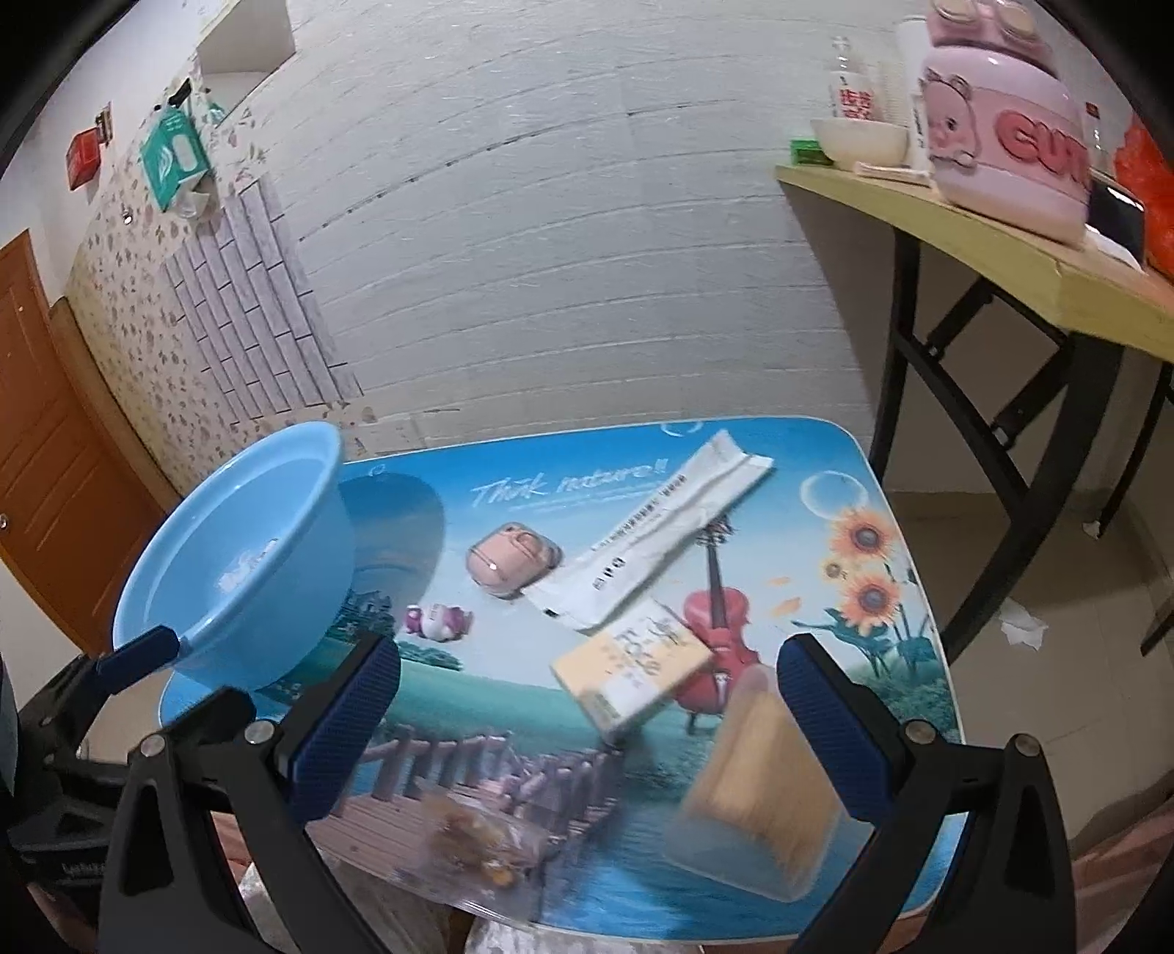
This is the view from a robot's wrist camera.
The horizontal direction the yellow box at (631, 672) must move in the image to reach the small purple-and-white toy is left.
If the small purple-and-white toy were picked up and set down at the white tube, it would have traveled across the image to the right.
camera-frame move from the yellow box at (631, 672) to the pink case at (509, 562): 6.5 centimetres to the left, 4.1 centimetres up and 6.7 centimetres forward
